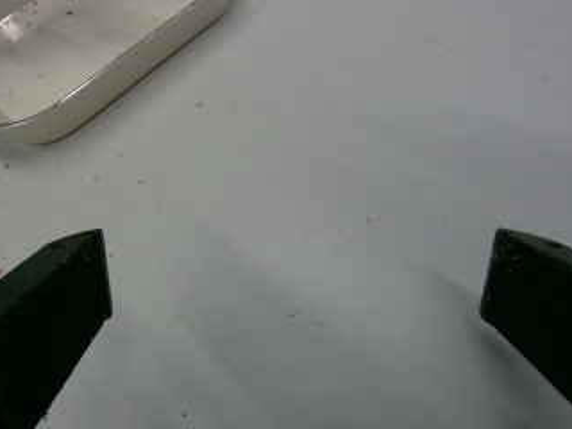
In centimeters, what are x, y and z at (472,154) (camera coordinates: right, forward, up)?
(6.2, 13.5, 2.0)

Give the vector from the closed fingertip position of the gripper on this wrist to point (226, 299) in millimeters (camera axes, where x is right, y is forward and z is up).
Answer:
(-19, 5, -19)

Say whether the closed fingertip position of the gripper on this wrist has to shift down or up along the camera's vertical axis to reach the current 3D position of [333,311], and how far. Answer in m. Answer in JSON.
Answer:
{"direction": "down", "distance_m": 0.021}

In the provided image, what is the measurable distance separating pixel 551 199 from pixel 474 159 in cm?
2.5

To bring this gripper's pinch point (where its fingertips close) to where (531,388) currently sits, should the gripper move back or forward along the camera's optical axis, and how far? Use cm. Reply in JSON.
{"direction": "back", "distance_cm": 1.7}

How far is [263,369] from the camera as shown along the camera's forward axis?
0.105 metres

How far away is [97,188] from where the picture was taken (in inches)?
5.86

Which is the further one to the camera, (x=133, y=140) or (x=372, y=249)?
(x=133, y=140)

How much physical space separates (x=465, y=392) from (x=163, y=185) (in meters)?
0.116

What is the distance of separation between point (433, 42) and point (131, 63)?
13.2cm

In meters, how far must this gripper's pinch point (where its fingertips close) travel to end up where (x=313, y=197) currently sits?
0.026

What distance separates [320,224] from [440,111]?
0.212 feet

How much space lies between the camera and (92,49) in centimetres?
19.8

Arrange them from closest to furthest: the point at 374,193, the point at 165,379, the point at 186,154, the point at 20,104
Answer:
the point at 165,379, the point at 374,193, the point at 186,154, the point at 20,104

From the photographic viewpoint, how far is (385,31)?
0.178 meters

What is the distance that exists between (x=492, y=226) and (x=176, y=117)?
4.99 inches

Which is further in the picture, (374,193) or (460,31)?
(460,31)

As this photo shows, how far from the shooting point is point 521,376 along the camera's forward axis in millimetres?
97

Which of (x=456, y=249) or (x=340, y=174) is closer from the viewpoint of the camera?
(x=456, y=249)

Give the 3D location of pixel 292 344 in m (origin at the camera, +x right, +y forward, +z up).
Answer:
(0.002, 0.108, -0.036)

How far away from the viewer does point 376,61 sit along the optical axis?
0.167 metres

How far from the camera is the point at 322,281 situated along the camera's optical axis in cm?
11.7

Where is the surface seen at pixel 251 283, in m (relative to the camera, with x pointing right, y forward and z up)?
(-0.011, 0.119, -0.021)

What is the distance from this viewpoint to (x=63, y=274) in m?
0.070

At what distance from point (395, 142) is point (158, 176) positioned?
0.294 feet

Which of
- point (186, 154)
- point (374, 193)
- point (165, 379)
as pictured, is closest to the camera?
point (165, 379)

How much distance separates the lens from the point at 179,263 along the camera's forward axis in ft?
0.413
